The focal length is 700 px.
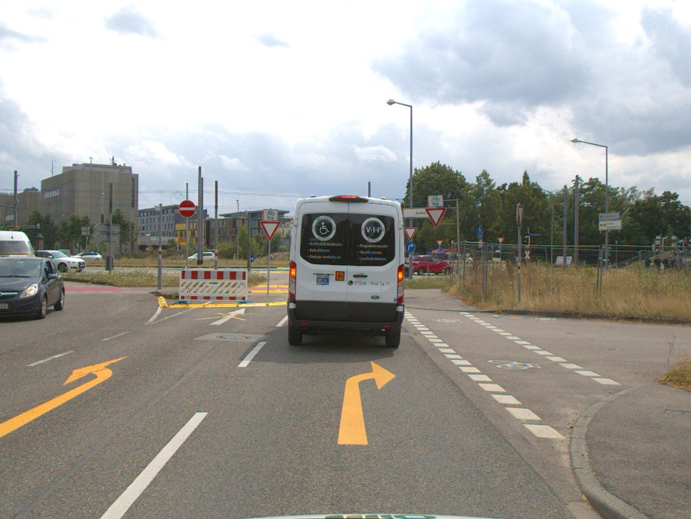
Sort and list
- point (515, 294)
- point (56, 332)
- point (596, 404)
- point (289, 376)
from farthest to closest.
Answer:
point (515, 294) > point (56, 332) > point (289, 376) > point (596, 404)

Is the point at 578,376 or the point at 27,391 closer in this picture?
the point at 27,391

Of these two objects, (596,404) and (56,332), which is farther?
(56,332)

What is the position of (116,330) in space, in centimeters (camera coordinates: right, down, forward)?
(-483, 142, 1468)

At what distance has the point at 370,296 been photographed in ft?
36.6

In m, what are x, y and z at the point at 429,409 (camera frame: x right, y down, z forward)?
(0.88, 1.48, 7.27)

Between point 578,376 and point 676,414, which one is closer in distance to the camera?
point 676,414

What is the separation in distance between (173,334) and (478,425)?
8698 millimetres

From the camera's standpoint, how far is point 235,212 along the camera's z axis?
2489cm

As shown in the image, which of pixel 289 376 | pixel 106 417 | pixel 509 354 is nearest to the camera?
pixel 106 417

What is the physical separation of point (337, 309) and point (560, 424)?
16.4ft

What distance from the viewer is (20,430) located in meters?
6.19

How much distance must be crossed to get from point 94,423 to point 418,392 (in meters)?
3.61

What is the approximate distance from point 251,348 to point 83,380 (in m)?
3.54

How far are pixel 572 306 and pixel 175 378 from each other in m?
14.2

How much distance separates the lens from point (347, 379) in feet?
29.5

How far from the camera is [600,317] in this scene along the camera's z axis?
62.7 feet

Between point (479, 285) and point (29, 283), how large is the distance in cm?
1437

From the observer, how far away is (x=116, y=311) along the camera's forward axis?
19648 mm

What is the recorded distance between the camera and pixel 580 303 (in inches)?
790

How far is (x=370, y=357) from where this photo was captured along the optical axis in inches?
440

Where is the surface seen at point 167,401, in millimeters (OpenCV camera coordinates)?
(-1910, 1446, 7489)

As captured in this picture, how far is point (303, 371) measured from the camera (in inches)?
375
